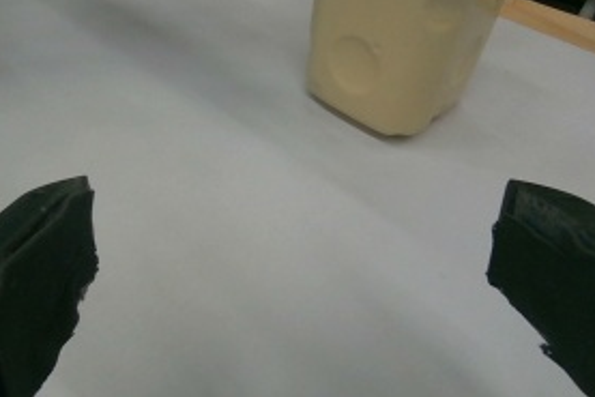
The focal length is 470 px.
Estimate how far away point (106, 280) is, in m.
0.208
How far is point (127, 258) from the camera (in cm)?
21.6
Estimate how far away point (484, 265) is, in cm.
21.5
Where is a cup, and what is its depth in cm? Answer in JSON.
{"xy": [413, 20], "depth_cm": 21.4}
